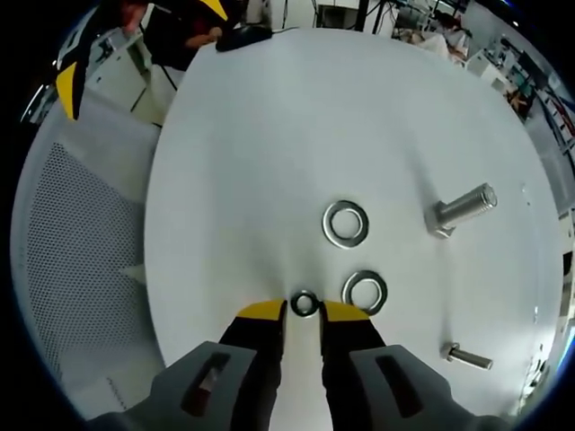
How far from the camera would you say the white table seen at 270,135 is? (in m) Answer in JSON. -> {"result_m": 0.159}
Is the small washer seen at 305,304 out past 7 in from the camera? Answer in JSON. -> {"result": false}
